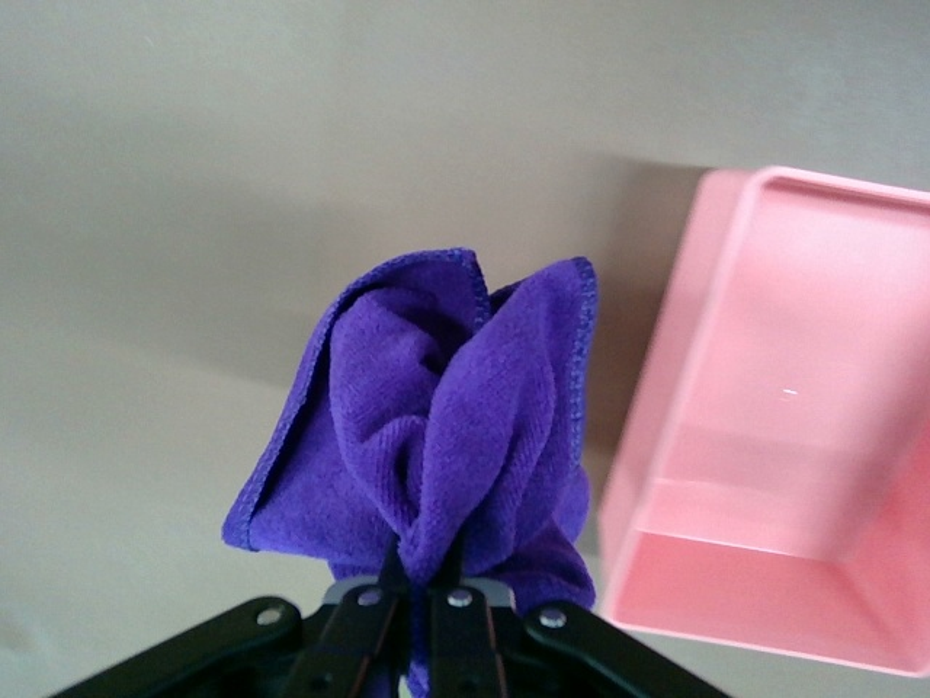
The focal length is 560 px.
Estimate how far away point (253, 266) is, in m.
0.418
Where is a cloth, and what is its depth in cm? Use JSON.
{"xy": [430, 425], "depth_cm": 14.9}
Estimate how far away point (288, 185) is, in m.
0.393
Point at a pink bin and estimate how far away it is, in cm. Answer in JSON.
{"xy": [766, 505], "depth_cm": 46.8}
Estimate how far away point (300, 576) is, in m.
0.541
